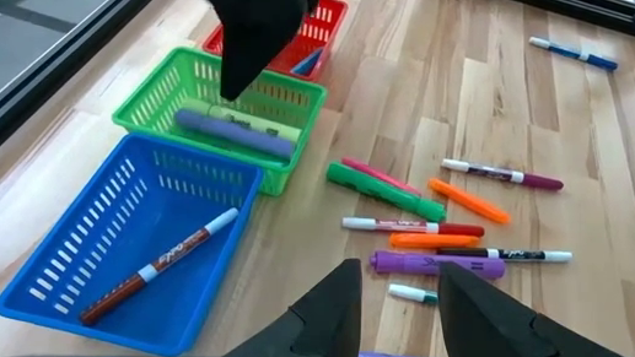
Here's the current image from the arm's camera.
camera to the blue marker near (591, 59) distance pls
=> 60.7 cm
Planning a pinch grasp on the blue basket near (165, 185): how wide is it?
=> 11.7 cm
